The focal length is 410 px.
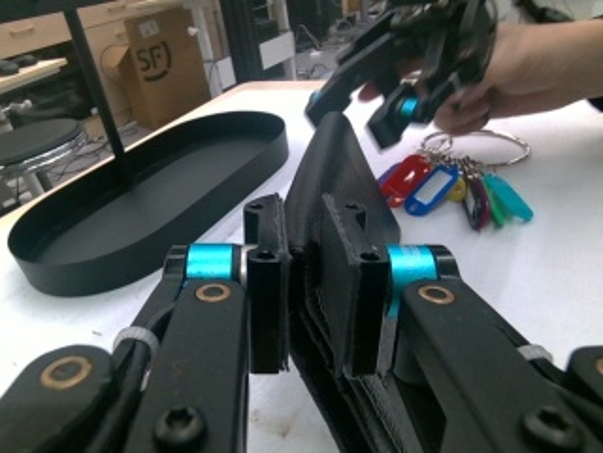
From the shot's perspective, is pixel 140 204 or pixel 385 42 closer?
pixel 385 42

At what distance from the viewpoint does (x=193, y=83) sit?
101.81 inches

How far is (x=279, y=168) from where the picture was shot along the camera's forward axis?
0.408m

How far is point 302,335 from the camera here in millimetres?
102

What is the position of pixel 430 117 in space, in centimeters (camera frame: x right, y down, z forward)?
(7.7, -6.6, 25.5)

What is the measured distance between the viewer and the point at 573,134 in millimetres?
387

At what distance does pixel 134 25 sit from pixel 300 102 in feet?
6.907

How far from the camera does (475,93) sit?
30.5 centimetres

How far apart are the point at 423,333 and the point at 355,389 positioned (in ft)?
0.128

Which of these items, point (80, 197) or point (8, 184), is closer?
point (80, 197)

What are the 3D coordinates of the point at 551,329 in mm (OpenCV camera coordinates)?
(125, 52, 216)

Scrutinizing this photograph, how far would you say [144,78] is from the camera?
2.348 metres

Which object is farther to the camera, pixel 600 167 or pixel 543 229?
pixel 600 167

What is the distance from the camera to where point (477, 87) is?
0.977ft

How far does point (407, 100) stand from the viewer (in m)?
0.257

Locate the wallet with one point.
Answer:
[338,189]

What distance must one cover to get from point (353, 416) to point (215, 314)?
0.053m

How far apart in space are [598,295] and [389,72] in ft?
0.622
